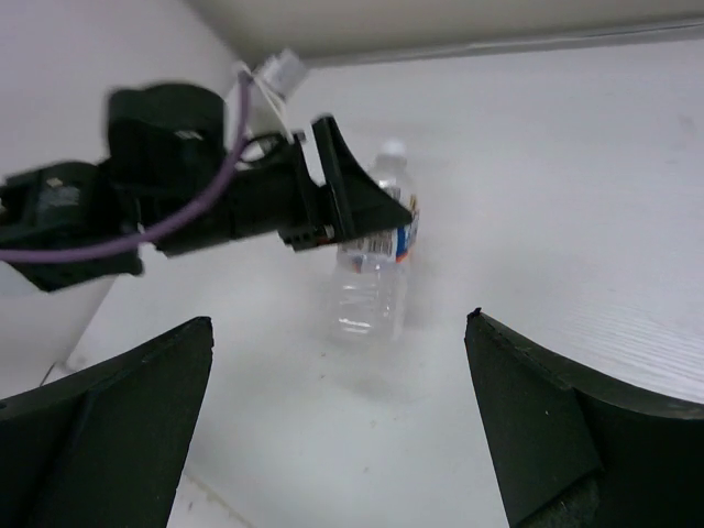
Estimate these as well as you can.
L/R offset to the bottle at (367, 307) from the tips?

right: 20 mm

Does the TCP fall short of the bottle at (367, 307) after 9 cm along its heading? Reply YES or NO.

YES

